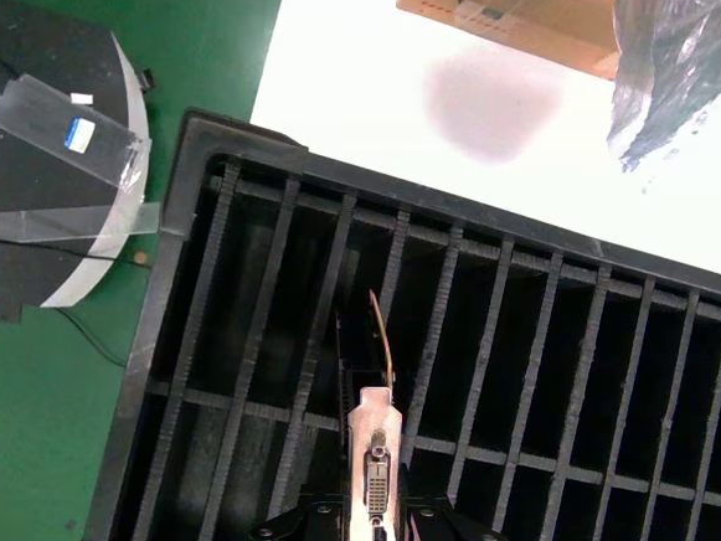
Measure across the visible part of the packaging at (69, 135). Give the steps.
Real size ~ 9.8 cm
Opposite edges: (59, 156), (85, 106)
Apparent size = sqrt((85 - 59)**2 + (156 - 106)**2) = 56 px
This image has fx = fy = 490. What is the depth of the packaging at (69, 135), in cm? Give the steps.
Distance = focal length * real size / apparent size = 490 * 9.8 / 56 = 85.8 cm
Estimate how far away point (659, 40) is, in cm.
16.9
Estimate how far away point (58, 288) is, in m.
0.834
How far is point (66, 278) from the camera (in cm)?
83.4
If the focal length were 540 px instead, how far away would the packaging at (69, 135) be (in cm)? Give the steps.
Distance = focal length * real size / apparent size = 540 * 9.8 / 56 = 94.5 cm
